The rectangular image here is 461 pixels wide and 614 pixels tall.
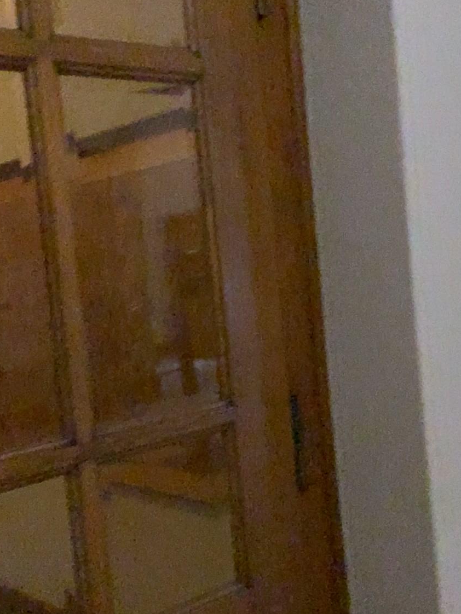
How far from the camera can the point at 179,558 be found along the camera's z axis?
127 inches

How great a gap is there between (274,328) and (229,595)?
56 centimetres

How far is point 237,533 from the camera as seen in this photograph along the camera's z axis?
5.88 feet

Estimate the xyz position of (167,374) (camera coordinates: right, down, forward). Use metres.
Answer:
(-0.23, 0.24, 3.12)

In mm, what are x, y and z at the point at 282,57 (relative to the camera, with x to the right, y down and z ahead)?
(113, -545, 1909)

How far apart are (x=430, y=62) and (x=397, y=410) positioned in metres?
0.74

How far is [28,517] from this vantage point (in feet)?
13.9

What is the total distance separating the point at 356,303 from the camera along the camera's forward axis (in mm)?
1884

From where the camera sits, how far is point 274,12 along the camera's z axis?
74.6 inches

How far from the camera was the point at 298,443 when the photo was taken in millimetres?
1927

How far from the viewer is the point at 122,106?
330 centimetres

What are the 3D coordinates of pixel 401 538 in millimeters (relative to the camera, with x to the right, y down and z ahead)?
(362, 490, 1857)

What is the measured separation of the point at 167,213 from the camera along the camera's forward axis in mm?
3040

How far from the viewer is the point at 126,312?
10.7 feet
